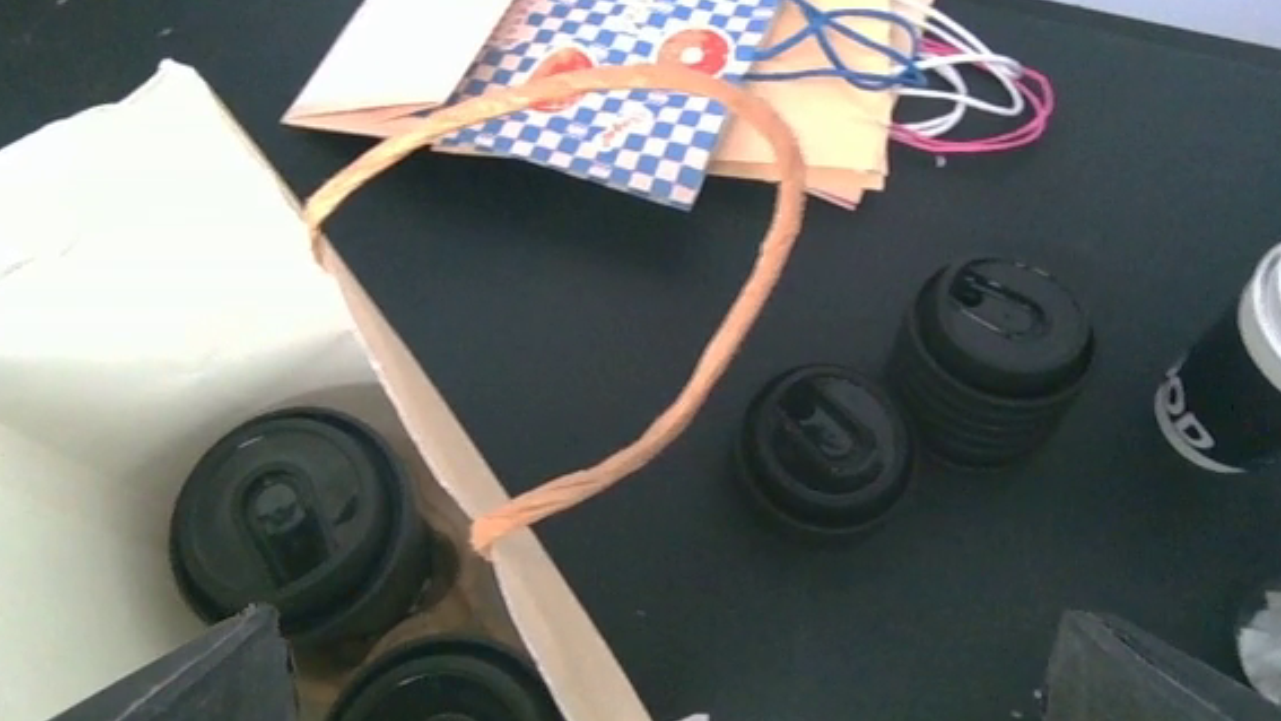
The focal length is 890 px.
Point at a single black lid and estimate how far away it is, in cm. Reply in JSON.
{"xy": [825, 448], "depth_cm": 41.5}
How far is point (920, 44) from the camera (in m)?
0.571
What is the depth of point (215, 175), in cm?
24.5
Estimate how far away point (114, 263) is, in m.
0.248
